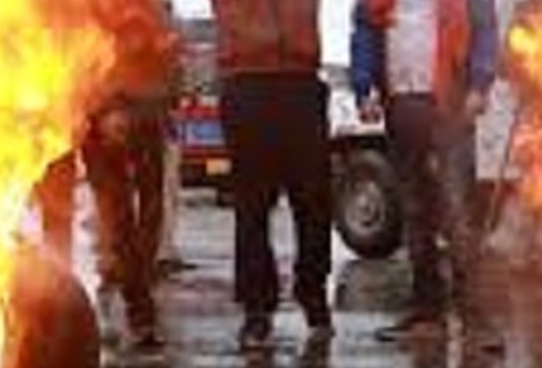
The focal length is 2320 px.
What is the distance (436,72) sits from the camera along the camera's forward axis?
10117mm

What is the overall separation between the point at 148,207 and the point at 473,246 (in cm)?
158

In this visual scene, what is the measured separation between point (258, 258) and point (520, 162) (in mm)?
4594

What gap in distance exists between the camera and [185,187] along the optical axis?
29.0 m

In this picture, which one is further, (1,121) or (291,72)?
(291,72)

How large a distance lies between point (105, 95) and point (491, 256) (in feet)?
16.9

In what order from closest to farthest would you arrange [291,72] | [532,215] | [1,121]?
[1,121] → [291,72] → [532,215]

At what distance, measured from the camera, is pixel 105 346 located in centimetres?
994

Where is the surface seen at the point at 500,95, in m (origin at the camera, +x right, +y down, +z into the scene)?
(1.45, -0.56, 14.60)

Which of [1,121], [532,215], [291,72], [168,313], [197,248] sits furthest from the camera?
[197,248]

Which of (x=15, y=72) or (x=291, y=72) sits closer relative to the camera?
(x=15, y=72)

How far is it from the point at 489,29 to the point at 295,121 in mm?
1053

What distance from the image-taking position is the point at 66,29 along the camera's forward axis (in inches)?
274

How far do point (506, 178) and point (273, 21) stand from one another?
487 cm

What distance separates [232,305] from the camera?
39.3 ft

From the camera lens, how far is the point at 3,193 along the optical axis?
671 centimetres

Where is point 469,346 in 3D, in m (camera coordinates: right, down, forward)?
(0.83, 0.68, 9.71)

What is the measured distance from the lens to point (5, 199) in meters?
6.71

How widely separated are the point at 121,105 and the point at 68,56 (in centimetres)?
352

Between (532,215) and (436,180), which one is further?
(532,215)

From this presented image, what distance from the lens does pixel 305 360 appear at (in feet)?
30.7

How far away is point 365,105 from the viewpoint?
10527 mm

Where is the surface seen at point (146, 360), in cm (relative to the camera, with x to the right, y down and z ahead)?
(-50, 72, 945)
